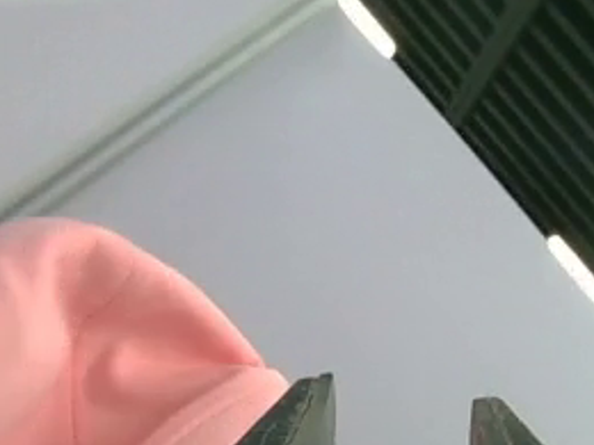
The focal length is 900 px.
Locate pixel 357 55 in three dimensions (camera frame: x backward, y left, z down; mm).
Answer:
(-938, -65, -171)

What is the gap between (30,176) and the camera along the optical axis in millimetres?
869

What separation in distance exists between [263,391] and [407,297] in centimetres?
66.1

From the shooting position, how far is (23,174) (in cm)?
85.3

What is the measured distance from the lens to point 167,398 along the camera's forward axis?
0.785 ft

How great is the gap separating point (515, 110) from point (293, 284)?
240.6 centimetres

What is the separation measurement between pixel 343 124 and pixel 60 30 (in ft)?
1.053

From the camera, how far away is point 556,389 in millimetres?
871

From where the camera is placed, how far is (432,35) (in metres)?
3.146

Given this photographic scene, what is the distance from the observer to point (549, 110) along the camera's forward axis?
2.916 m

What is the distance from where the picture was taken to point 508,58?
288.5cm

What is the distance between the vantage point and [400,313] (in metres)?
0.881

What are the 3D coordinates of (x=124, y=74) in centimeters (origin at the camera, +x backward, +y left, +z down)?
(-82.7, 15.0, -13.0)

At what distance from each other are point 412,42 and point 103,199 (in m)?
2.563

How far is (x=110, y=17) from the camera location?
0.727m

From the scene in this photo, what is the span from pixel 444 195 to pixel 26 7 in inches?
17.48

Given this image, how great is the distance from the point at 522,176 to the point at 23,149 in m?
2.780

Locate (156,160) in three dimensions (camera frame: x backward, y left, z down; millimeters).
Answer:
(-908, 135, -59)
